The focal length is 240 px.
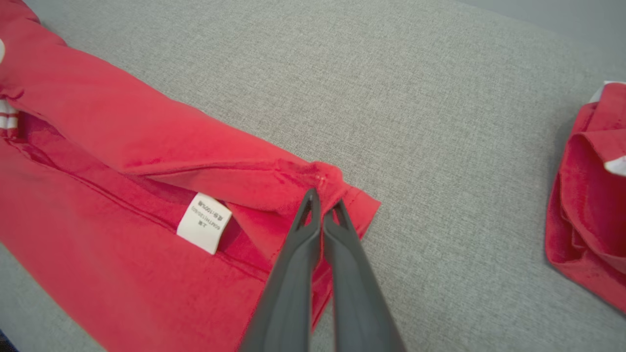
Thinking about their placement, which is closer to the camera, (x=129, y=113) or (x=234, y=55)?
(x=129, y=113)

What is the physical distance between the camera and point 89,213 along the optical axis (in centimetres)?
14.8

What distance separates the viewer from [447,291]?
0.128 m

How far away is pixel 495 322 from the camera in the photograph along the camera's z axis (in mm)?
122

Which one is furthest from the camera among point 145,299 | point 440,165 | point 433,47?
point 433,47

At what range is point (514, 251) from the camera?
0.437 feet

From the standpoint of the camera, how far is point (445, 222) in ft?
0.464

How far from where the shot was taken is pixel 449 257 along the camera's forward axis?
0.134 meters

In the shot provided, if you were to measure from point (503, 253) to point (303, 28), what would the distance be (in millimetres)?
227

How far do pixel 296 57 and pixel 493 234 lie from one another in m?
0.187

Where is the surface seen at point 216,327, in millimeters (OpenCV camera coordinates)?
(-48, 77, 119)

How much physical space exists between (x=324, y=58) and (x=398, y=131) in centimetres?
8.7

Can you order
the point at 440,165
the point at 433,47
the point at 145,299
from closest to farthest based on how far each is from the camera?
the point at 145,299 < the point at 440,165 < the point at 433,47

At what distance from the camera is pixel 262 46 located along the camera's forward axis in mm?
206

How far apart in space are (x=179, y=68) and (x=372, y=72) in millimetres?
160

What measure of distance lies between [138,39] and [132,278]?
8.58 inches

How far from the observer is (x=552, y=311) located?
4.78 inches

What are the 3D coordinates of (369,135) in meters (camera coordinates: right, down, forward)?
(0.039, -0.026, 0.165)

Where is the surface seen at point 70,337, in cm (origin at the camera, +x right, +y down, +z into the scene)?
(-15.3, 10.4, 14.3)

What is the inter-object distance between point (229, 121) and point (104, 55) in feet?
0.522

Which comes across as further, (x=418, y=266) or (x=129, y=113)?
(x=129, y=113)

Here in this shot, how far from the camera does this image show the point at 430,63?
0.192 m

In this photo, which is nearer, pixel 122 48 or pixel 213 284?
pixel 213 284
